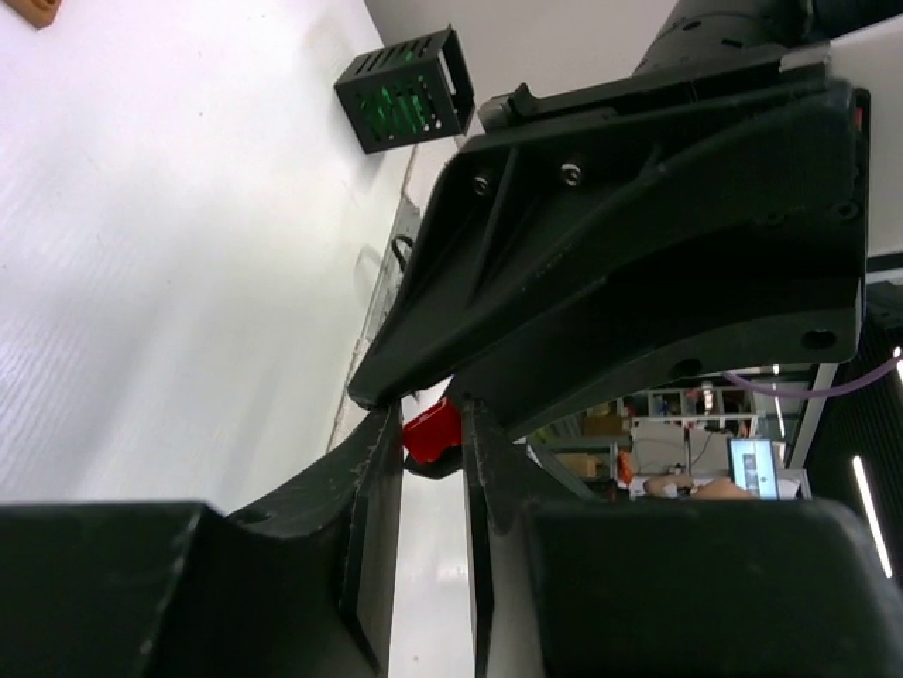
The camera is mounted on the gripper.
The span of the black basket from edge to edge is 13 cm.
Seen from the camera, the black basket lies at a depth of 52 cm.
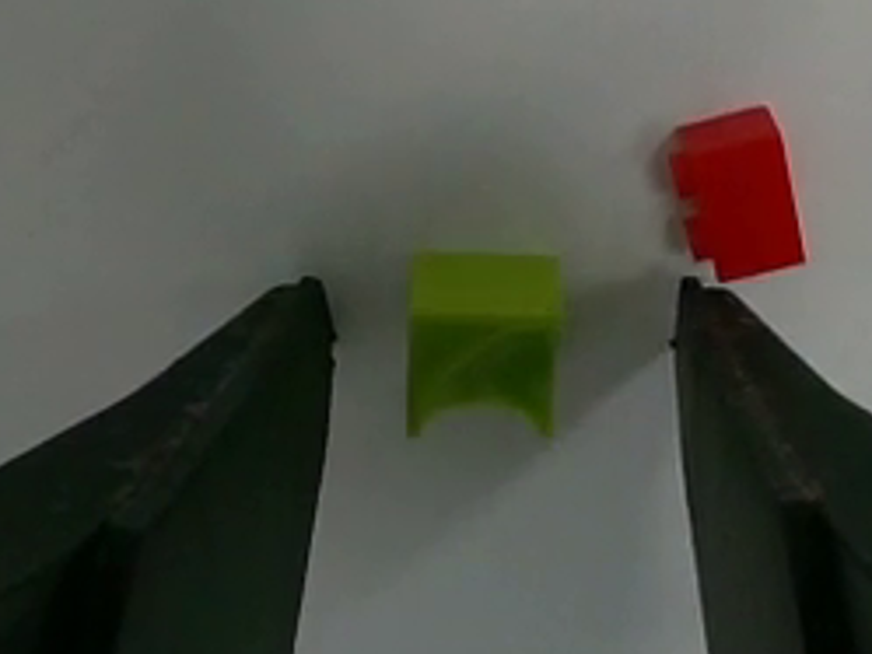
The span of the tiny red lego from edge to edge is 1 cm.
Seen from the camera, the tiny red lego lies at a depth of 14 cm.
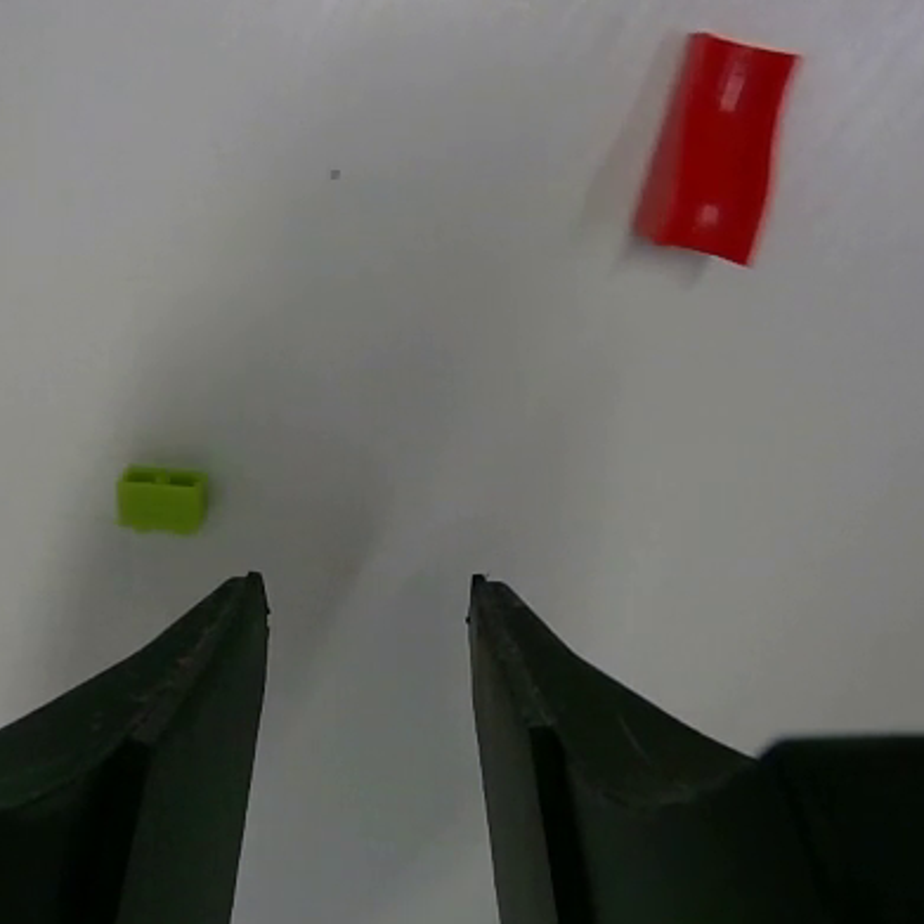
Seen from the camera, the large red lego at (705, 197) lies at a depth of 15 cm.
